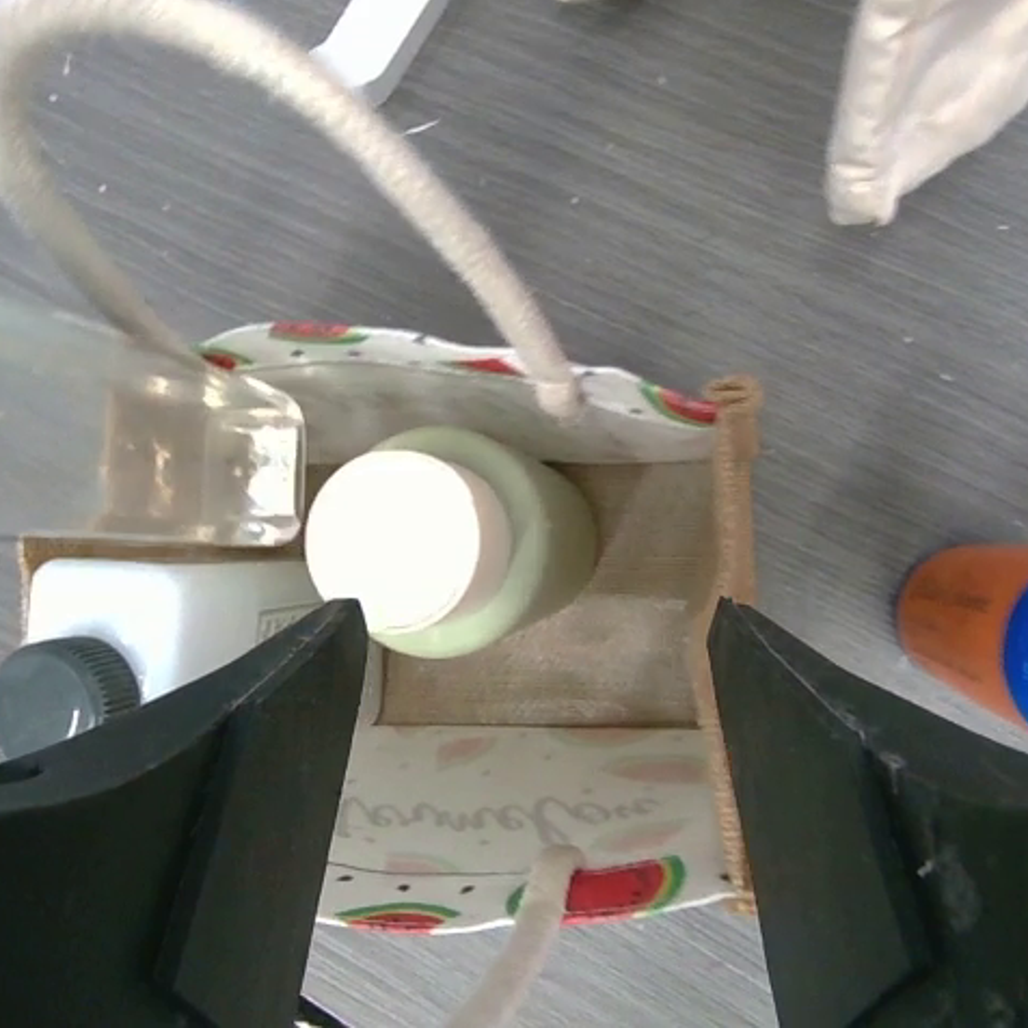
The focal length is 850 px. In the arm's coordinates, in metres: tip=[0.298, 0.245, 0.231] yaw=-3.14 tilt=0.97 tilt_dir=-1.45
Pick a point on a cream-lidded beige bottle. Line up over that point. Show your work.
Cream-lidded beige bottle: at (420, 543)
Going straight down, the gripper lands at: (628, 604)
Gap right in the image ≈ -0.040 m
Gap up in the image ≈ 0.017 m
Image right, in the arm's axes = (cos(yaw), sin(yaw)) = (cos(-3.14), sin(-3.14)) = (-1.000, -0.002)
Image up, in the arm's axes = (-sin(yaw), cos(yaw)) = (0.002, -1.000)
Move = gap right * image right + gap up * image up = -0.040 * (-1.000, -0.002) + 0.017 * (0.002, -1.000) = (0.040, -0.017) m
Target = tip + move = (0.298, 0.245) + (0.040, -0.017) = (0.338, 0.228) m
Length of the move = sqrt(0.040^2 + (-0.017)^2) = 0.043 m
Lined up before the move (within 0.02 m)? 0.043 >= 0.02, so no
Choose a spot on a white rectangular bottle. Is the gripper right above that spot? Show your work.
White rectangular bottle: at (152, 618)
Going straight down, the gripper lands at: (628, 604)
Gap right in the image ≈ -0.114 m
Gap up in the image ≈ -0.002 m
Image right, in the arm's axes = (cos(yaw), sin(yaw)) = (cos(-3.14), sin(-3.14)) = (-1.000, -0.002)
Image up, in the arm's axes = (-sin(yaw), cos(yaw)) = (0.002, -1.000)
Move = gap right * image right + gap up * image up = -0.114 * (-1.000, -0.002) + (-0.002) * (0.002, -1.000) = (0.114, 0.002) m
Target = tip + move = (0.298, 0.245) + (0.114, 0.002) = (0.412, 0.247) m
Length of the move = sqrt(0.114^2 + 0.002^2) = 0.114 m
Lined up (within 0.02 m)? 0.114 >= 0.02, so no
